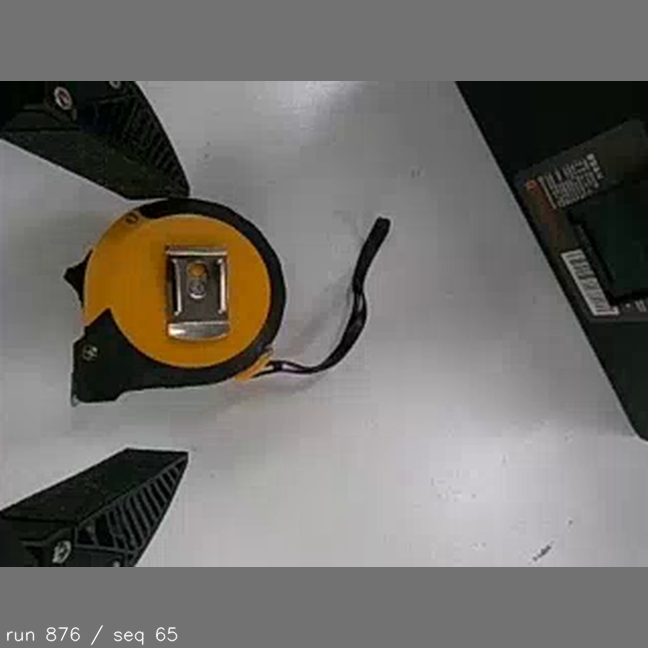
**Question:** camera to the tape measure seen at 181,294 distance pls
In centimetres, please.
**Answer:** 16.3

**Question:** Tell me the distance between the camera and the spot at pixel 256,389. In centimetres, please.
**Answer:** 21.4

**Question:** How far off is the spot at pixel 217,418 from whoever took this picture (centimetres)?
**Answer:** 20.8

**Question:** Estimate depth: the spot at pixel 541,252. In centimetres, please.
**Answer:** 28.1

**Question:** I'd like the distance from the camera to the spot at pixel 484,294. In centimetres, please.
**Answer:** 26.4

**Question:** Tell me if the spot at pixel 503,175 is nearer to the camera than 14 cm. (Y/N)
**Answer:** N.

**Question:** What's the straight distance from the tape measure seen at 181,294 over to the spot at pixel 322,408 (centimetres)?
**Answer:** 9.8

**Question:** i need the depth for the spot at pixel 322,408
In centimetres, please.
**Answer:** 22.6

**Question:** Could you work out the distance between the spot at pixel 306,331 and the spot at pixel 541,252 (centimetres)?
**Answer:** 17.0

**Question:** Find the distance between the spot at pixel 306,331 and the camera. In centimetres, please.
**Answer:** 22.4

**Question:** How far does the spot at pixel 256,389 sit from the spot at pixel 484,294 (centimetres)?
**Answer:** 14.9

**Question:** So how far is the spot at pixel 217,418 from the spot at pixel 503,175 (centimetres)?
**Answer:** 22.1

